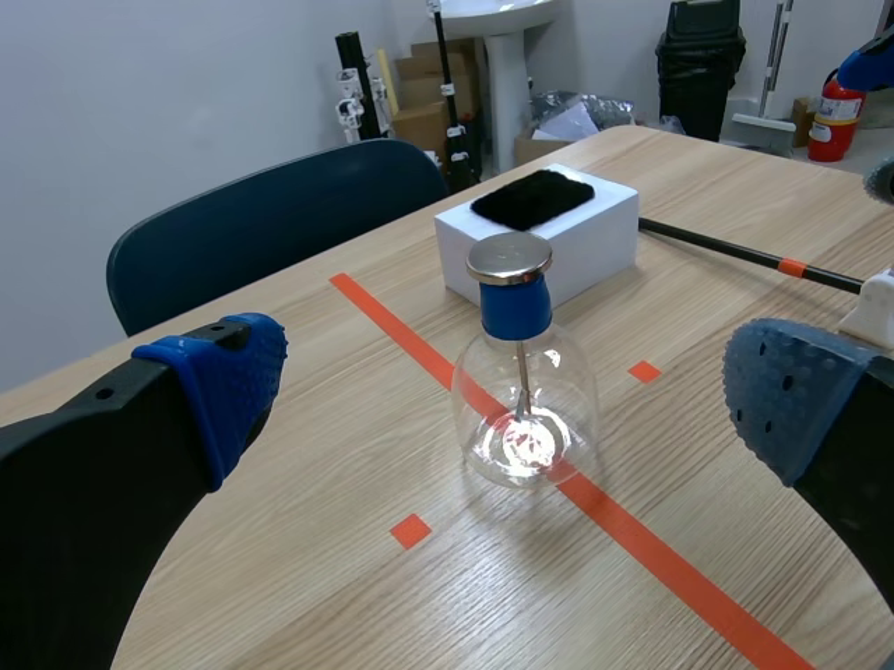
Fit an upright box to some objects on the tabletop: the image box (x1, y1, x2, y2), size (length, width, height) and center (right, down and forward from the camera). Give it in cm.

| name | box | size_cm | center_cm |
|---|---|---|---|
| clear glass bottle | [453, 233, 598, 487] | [7.8, 6.2, 15.4] | [4.3, 2.9, 32.4] |

